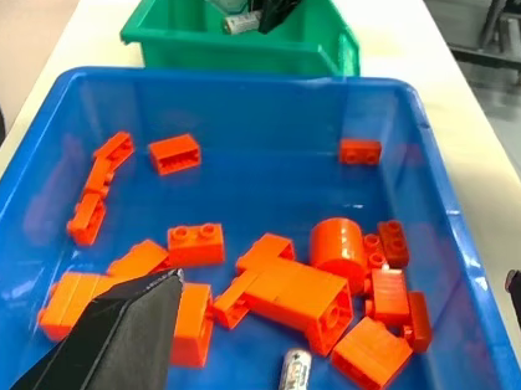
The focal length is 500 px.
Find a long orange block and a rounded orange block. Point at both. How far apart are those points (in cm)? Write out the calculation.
Long orange block: pixel (372, 357), depth ≈ 23.3 cm
Rounded orange block: pixel (338, 253), depth ≈ 25.5 cm
Gap in the image plane ≈ 5.1 cm
Depth gap = 25.5 - 23.3 = 2.2 cm
Straight-line distance = √(gap in the image plane² + depth gap²) = √(5.1² + 2.2²) = 5.6 cm
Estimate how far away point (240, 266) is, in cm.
26.3
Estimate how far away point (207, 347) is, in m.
0.24
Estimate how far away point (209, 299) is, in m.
0.24
